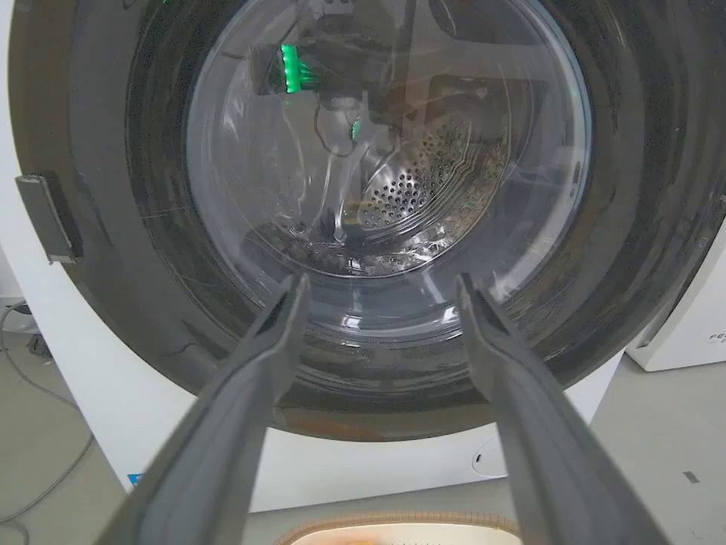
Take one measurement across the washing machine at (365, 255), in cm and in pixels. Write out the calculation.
Actual span: about 54.8 cm
Edge pixels: (6, 255), (702, 255)
Span in pixels = 702 - 6 = 696 px
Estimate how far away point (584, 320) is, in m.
0.322
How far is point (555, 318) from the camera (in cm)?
33.0
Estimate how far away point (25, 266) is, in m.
0.282
